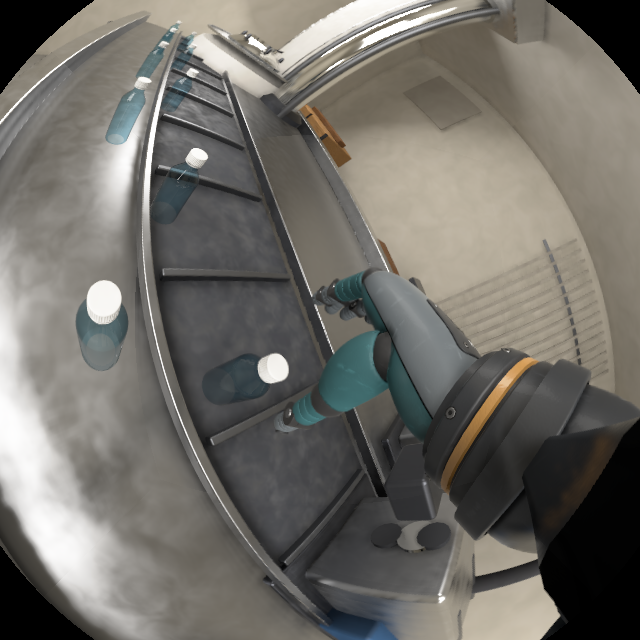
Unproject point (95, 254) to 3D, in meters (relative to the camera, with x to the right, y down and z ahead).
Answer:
(-0.344, -0.100, 0.235)

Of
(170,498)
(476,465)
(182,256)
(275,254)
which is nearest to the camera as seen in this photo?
(476,465)

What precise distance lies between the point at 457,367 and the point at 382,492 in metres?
0.644

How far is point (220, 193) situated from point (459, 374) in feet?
2.009

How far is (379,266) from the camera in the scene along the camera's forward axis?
1.203 m

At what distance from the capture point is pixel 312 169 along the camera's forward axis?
1.178 meters

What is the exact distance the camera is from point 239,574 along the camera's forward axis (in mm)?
202

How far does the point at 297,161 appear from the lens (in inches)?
41.12

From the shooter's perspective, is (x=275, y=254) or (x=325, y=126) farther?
(x=325, y=126)

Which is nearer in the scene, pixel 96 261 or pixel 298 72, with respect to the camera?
pixel 96 261

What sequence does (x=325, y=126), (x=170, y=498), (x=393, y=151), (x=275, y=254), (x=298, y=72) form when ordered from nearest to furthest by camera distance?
(x=170, y=498)
(x=275, y=254)
(x=298, y=72)
(x=325, y=126)
(x=393, y=151)

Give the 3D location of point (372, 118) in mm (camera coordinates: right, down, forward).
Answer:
(812, -3118, 2649)

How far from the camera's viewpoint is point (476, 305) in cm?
234.7

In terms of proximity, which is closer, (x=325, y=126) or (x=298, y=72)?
(x=298, y=72)

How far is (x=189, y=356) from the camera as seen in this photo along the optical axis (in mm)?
317

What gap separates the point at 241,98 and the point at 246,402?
1.505 meters

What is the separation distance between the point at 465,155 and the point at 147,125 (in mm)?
3321

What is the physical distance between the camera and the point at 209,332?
1.183 ft

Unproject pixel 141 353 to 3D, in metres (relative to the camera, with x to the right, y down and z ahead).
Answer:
(-0.253, 0.048, 0.266)

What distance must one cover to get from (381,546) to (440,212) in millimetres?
3090

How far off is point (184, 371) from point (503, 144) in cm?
375.3

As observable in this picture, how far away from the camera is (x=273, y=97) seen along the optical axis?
3.465ft

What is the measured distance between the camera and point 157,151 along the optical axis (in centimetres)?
35.6
